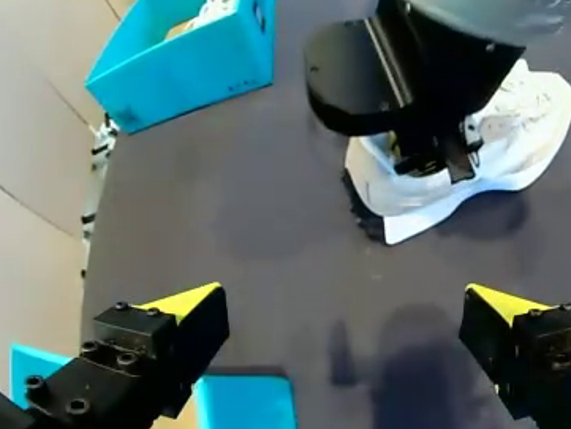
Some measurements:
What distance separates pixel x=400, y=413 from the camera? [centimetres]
25.3
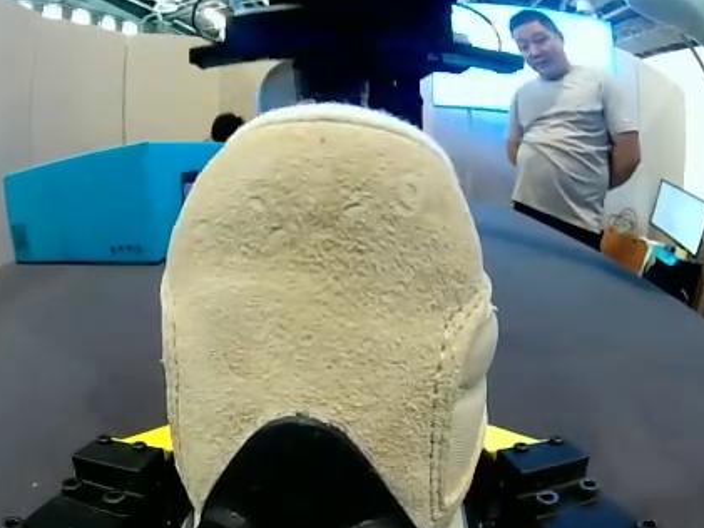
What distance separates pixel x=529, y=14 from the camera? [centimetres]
86.8
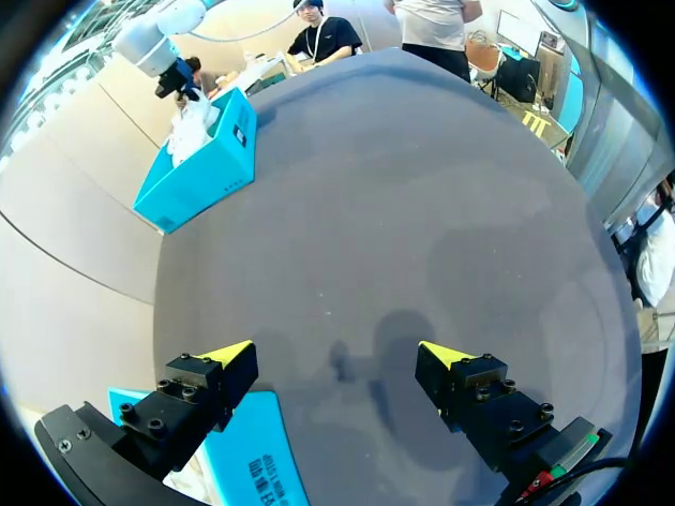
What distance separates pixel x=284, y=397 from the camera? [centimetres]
25.2
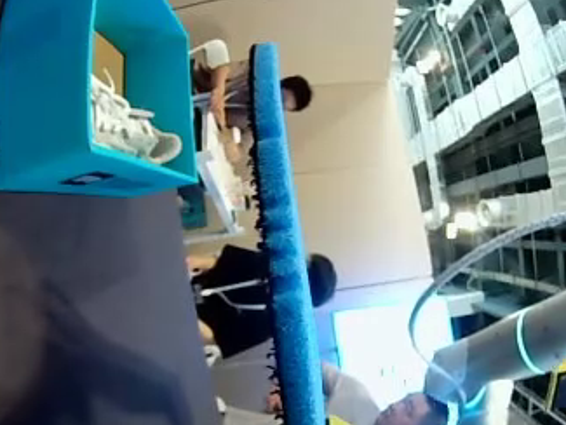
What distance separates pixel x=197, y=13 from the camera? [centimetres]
215.1
